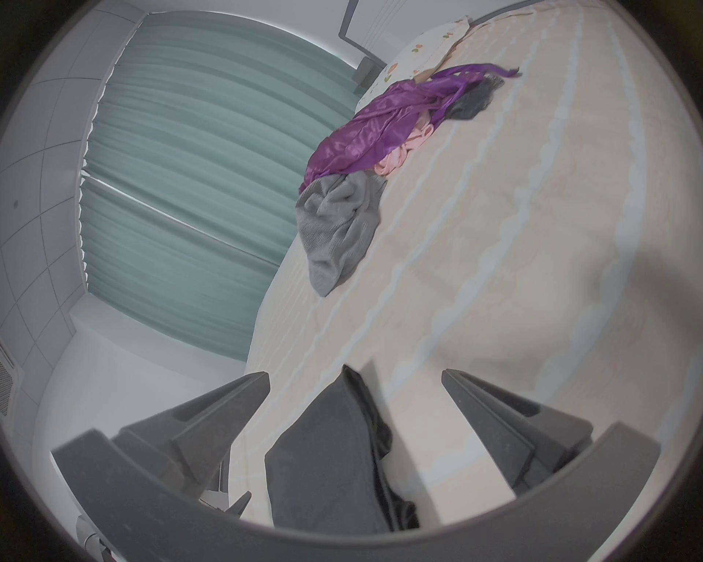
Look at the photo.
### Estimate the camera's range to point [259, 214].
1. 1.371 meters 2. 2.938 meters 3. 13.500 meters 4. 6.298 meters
1

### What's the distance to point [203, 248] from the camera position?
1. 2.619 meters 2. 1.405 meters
2

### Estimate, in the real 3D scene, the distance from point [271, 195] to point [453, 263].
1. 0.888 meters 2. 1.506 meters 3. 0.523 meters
2

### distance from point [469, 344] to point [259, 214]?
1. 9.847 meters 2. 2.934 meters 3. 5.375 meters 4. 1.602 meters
4

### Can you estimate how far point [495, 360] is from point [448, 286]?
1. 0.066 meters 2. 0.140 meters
1

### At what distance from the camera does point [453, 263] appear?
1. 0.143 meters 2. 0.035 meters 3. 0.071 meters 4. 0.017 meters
1

